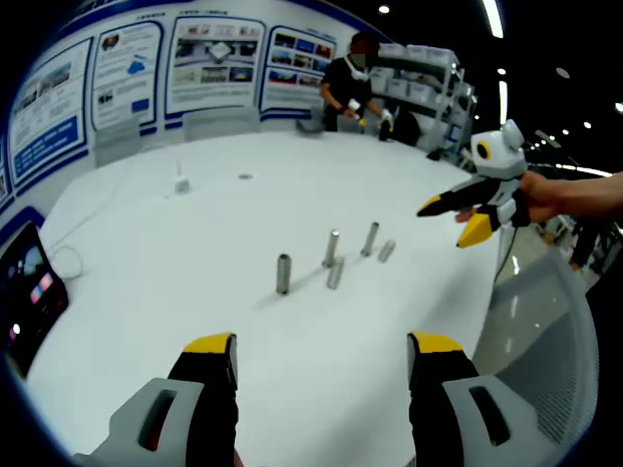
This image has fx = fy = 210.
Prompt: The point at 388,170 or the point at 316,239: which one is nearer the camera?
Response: It's the point at 316,239.

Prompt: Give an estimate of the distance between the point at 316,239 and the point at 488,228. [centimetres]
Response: roughly 25 cm

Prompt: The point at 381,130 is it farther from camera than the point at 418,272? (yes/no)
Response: yes

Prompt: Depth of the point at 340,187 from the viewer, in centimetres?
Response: I'd say 54 cm.

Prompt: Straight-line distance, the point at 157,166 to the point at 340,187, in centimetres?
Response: Around 60 cm, point to point.

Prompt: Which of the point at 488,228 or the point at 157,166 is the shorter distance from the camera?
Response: The point at 488,228 is closer to the camera.

